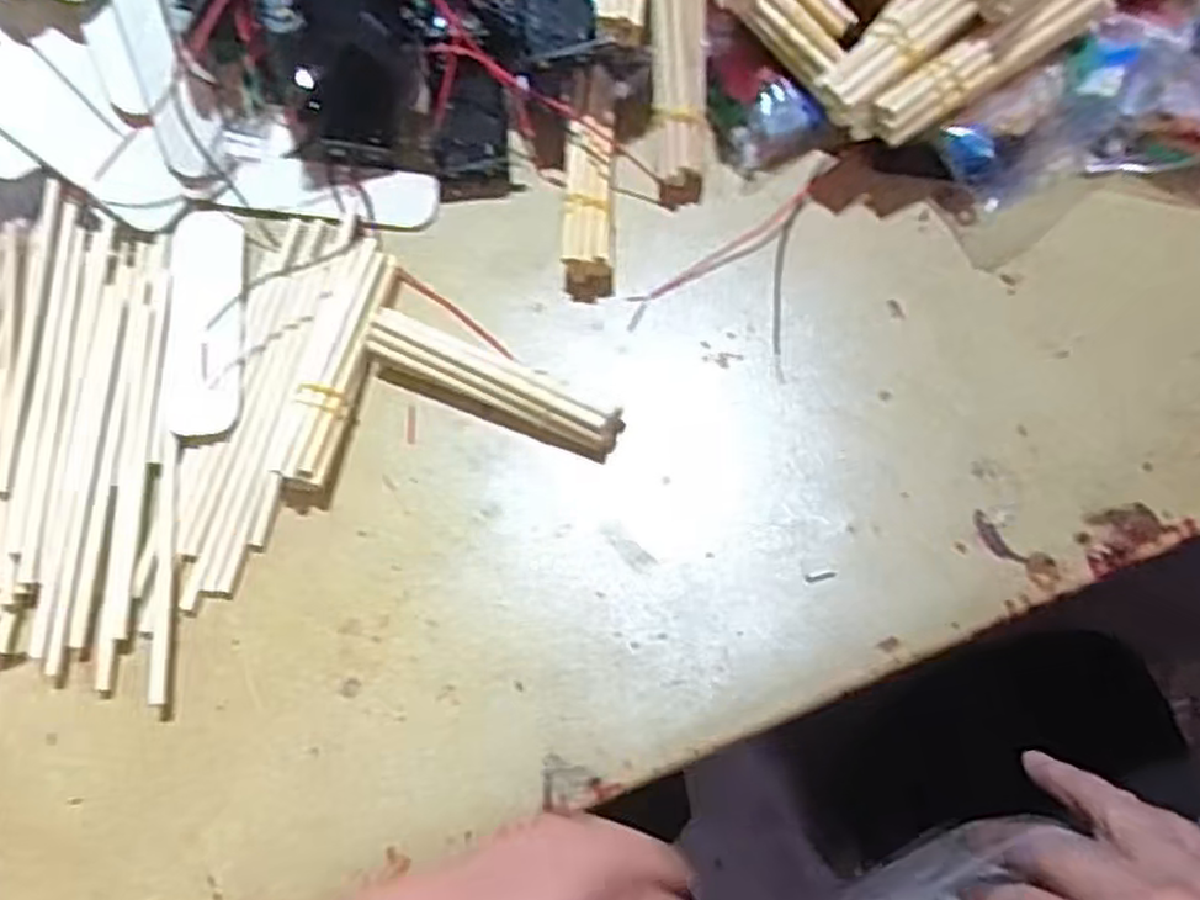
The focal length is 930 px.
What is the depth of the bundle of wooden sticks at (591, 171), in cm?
39.1
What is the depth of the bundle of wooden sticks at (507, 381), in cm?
35.8
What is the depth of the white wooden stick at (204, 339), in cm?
37.9
